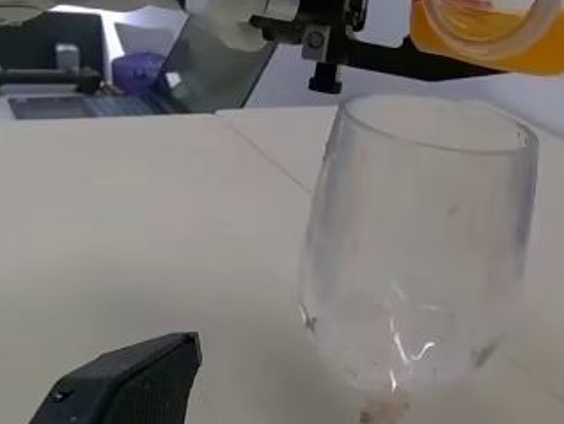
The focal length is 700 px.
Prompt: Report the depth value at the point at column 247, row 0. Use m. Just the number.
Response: 0.241

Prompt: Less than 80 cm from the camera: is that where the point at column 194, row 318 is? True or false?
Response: True.

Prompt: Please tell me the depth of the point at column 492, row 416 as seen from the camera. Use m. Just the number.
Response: 0.342

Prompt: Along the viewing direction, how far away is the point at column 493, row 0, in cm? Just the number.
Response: 20.0

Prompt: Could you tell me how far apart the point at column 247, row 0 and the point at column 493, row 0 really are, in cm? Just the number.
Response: 8.3

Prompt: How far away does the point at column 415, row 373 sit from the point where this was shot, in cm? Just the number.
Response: 19.6

